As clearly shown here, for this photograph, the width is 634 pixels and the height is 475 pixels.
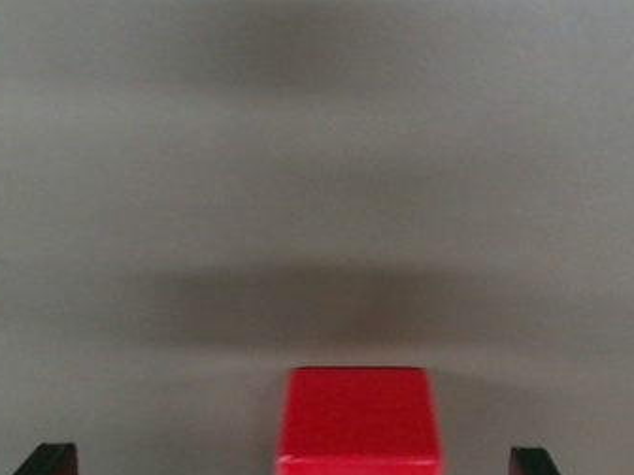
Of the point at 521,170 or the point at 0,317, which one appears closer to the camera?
the point at 521,170

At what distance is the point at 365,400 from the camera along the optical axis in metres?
0.242

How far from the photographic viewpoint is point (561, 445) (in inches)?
10.71

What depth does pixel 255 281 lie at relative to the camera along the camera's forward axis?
0.820 ft

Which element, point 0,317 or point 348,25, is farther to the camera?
point 0,317

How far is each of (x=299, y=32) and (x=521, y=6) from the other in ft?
0.221

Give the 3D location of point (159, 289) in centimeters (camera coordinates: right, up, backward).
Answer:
(-5.3, -1.7, -25.2)

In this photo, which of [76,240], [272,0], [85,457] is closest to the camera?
[272,0]

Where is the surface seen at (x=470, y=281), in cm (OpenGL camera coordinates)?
(5.2, -1.5, -24.8)

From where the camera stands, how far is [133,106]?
228mm

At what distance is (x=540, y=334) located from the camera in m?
0.255

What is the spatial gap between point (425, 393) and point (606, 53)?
124mm

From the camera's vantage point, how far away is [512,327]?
9.99 inches

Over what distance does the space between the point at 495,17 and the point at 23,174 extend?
157 mm

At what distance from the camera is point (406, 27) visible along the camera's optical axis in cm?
21.6

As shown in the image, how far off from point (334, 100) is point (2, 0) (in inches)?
4.09

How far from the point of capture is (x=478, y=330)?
0.836ft

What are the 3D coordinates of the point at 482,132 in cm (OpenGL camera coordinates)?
(5.2, 3.3, -22.8)

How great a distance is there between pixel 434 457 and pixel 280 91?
0.390 feet

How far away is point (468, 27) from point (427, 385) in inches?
4.70

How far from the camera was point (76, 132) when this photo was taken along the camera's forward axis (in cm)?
23.1

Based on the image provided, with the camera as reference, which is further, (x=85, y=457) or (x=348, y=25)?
(x=85, y=457)

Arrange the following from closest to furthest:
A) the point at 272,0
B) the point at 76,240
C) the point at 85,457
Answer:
the point at 272,0
the point at 76,240
the point at 85,457
